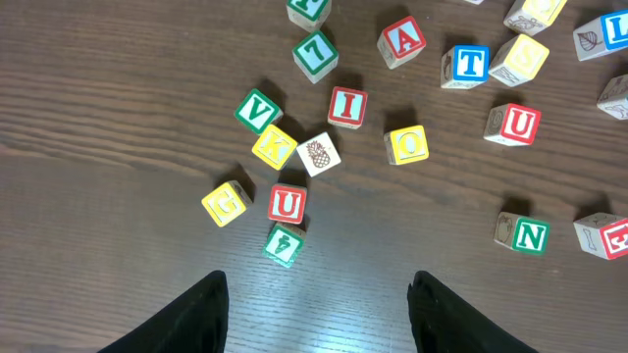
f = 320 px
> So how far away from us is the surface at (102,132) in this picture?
31.0 centimeters.
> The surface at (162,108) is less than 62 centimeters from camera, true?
Yes.
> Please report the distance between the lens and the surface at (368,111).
30.6 centimeters.
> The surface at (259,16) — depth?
30.2 centimeters.
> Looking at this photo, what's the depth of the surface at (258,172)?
31.0 centimeters.
